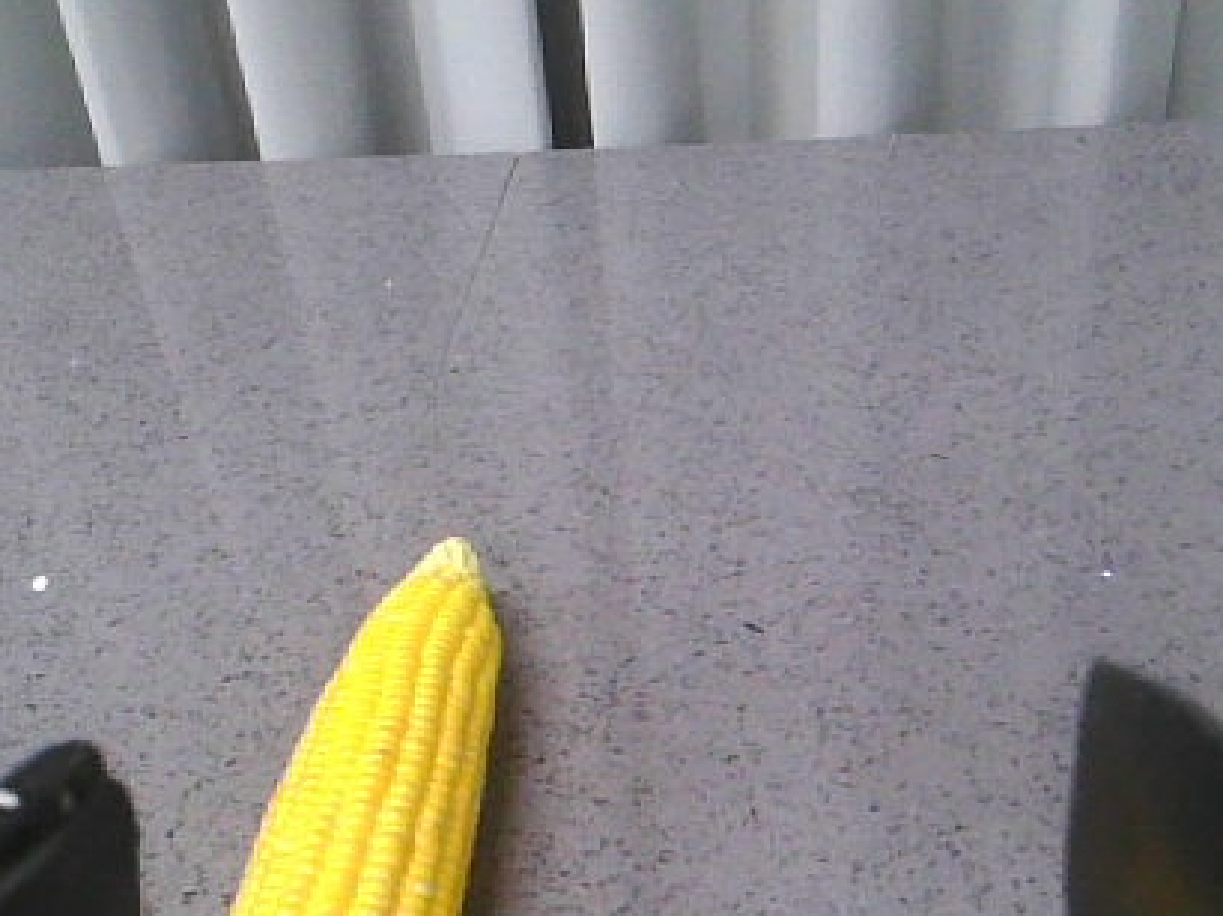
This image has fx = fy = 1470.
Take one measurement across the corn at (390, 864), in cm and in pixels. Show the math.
Real span ≈ 4.6 cm
Endpoints: (265, 822), (463, 889)
Span in pixels = sqrt((463 - 265)^2 + (889 - 822)^2) = 209 px
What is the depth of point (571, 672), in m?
0.423
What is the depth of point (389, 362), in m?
0.579
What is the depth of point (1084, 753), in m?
0.117
